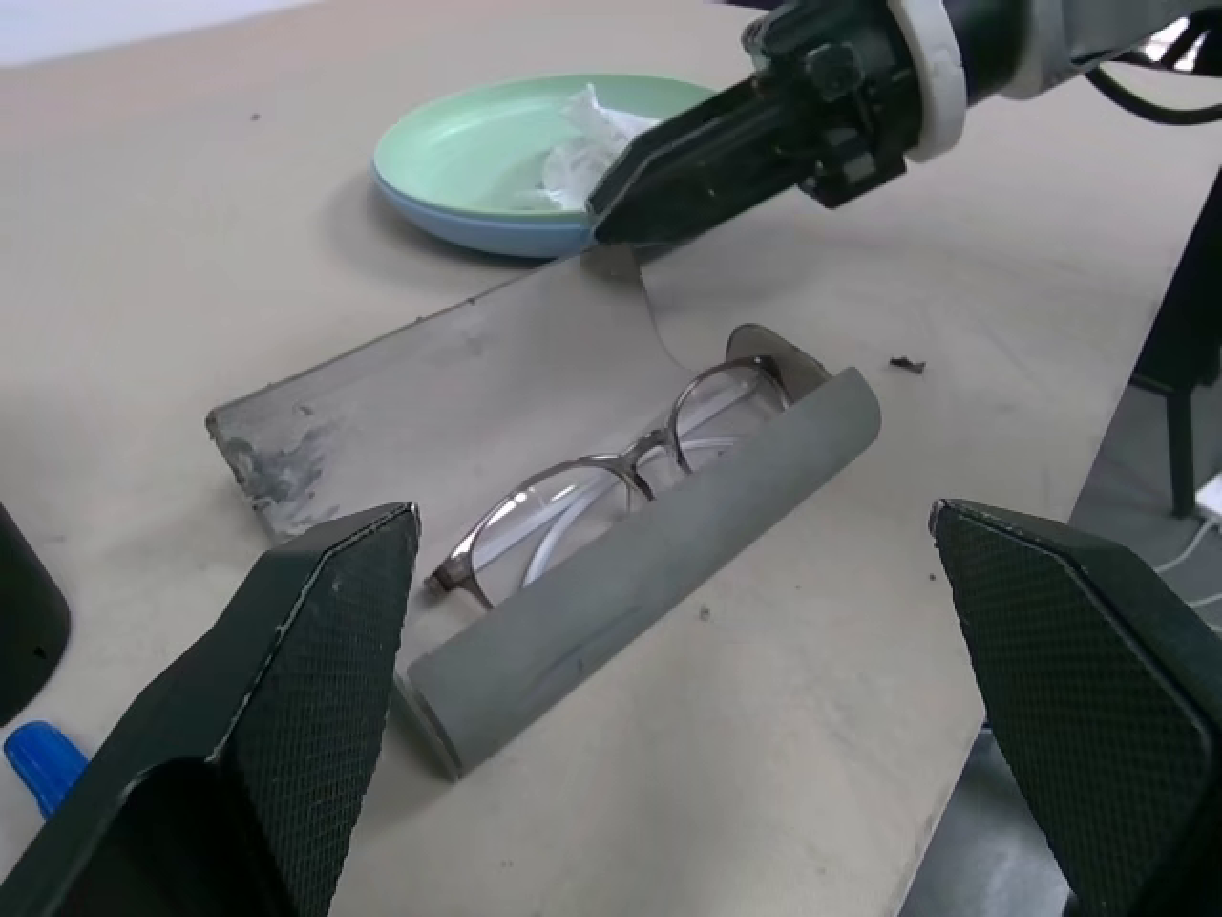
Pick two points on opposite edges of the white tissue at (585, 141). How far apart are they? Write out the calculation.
Actual size ≈ 5.0 cm
Endpoints: (535, 199), (614, 109)
Size in pixels = sqrt((614 - 535)^2 + (199 - 109)^2) = 120 px
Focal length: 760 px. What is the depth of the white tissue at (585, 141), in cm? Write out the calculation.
Depth = focal length * actual size / size in pixels = 760 * 5.0 / 120 = 31.7 cm
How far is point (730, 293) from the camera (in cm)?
29.5
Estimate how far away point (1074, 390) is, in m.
0.252
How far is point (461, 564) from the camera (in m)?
0.189
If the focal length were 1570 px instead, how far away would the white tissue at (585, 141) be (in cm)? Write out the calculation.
Depth = focal length * actual size / size in pixels = 1570 * 5.0 / 120 = 65.4 cm
